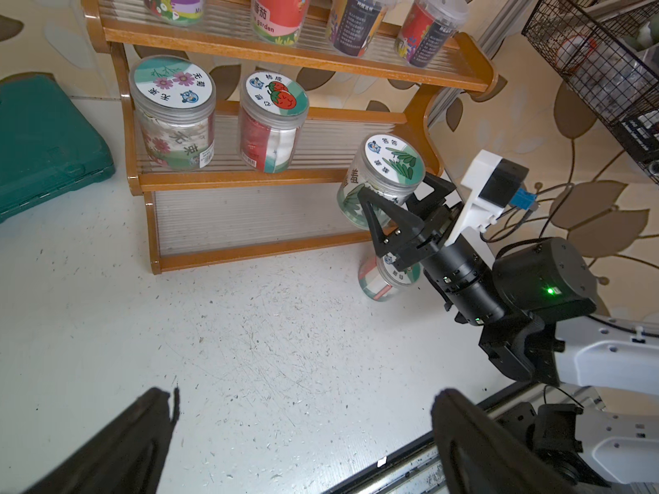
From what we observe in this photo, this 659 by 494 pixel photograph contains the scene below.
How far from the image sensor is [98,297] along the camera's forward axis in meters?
0.365

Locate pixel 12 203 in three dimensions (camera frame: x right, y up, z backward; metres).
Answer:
(-0.443, 0.058, -0.343)

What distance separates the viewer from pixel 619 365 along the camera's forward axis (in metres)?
0.297

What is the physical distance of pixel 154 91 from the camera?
10.26 inches

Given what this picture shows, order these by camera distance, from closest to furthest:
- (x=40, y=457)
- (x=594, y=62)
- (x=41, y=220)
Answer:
(x=40, y=457) < (x=41, y=220) < (x=594, y=62)

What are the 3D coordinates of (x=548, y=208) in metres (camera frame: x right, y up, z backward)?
(0.515, 0.085, -0.706)

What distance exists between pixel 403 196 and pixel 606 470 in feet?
1.318

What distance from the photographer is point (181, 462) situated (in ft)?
1.085

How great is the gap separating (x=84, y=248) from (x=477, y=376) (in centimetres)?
71.2

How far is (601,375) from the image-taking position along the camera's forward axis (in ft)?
1.005

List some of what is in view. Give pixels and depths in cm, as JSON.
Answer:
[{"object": "table", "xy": [251, 341], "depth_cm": 42.3}]

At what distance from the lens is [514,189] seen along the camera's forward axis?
0.269m

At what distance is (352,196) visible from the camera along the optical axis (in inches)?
14.24

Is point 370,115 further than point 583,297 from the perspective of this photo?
Yes

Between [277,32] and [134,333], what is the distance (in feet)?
1.308

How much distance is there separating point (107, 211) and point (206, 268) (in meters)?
0.183

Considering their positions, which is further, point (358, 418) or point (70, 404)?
point (358, 418)

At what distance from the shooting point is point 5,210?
13.50 inches
